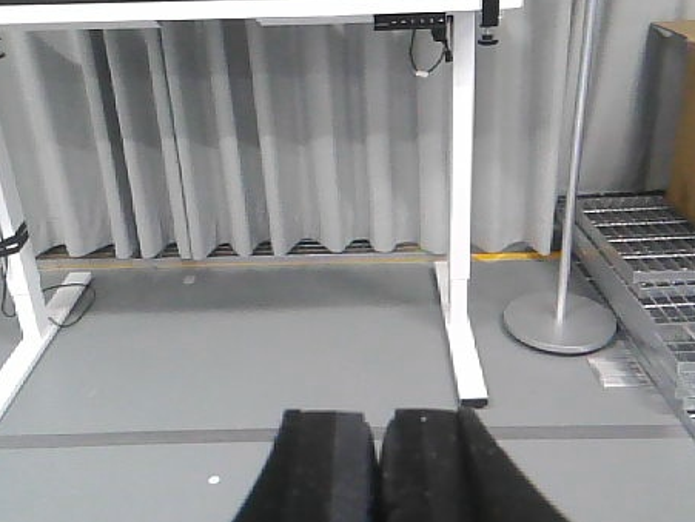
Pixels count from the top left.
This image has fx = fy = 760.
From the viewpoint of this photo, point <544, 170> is 2.16 m away.
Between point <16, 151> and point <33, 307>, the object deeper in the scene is point <16, 151>.
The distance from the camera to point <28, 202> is 2.30 m.
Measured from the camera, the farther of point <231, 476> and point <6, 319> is point <6, 319>.
